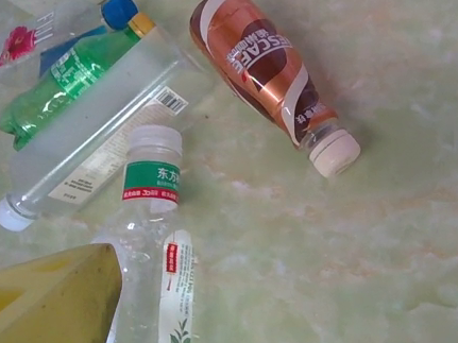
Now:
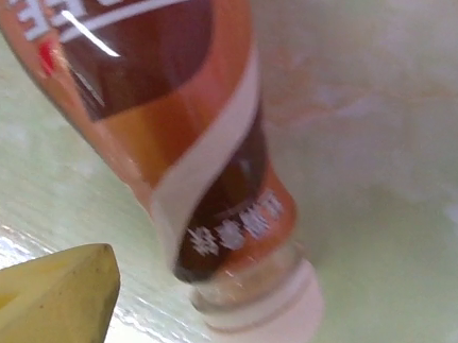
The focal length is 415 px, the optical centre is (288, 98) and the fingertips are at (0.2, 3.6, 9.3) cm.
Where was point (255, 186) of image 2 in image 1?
[313, 99]
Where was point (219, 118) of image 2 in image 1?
[295, 79]
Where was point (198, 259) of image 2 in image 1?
[300, 126]
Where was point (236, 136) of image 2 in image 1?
[302, 84]
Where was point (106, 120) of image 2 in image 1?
[262, 88]
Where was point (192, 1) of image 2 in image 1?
[278, 49]
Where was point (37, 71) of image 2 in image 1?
[241, 84]
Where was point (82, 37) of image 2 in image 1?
[251, 66]
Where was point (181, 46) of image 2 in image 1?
[277, 61]
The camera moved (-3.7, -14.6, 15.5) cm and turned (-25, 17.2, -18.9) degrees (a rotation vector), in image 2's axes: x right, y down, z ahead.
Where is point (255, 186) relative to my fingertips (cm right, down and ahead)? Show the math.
Match in image 1: (313, 99)
Lens distortion: small
With the camera's turn undone = (313, 99) rotated by (25, -17.2, 18.9) degrees = (214, -108)
Parallax in y = -108 - 186 = -294 px
Pixels from centre = -108 - 98 = -206 px
Depth = (focal length * move down - pixels from centre * move ahead) / parallax = (415 * (-14.6) - (-206) * 15.5) / (-294) = (-6059 - (-3193)) / (-294) = -2866 / (-294) = 9.7 cm
Right of the camera = (x - centre x) * depth / focal length = (255 - 288) * 9.7 / 415 = -0.8 cm
Down from the camera = (y - centre y) * depth / focal length = (186 - 98) * 9.7 / 415 = 2.1 cm
Offset = (right, down, depth) - fingertips = (-0.8, 2.1, 9.7) - (0.2, 3.6, 9.3) = (-1.0, -1.5, 0.4) cm
Between the fingers? maybe
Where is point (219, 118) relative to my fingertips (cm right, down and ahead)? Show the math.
Match in image 1: (295, 79)
Lens distortion: small
With the camera's turn undone = (295, 79) rotated by (25, -17.2, 18.9) degrees = (201, -141)
Parallax in y = -141 - 118 = -259 px
Pixels from centre = -141 - 98 = -239 px
Depth = (focal length * move down - pixels from centre * move ahead) / parallax = (415 * (-14.6) - (-239) * 15.5) / (-259) = (-6059 - (-3704.5)) / (-259) = -2354.5 / (-259) = 9.1 cm
Right of the camera = (x - centre x) * depth / focal length = (219 - 288) * 9.1 / 415 = -1.5 cm
Down from the camera = (y - centre y) * depth / focal length = (118 - 98) * 9.1 / 415 = 0.4 cm
Offset = (right, down, depth) - fingertips = (-1.5, 0.4, 9.1) - (0.2, 3.6, 9.3) = (-1.7, -3.2, -0.2) cm
Between the fingers? no
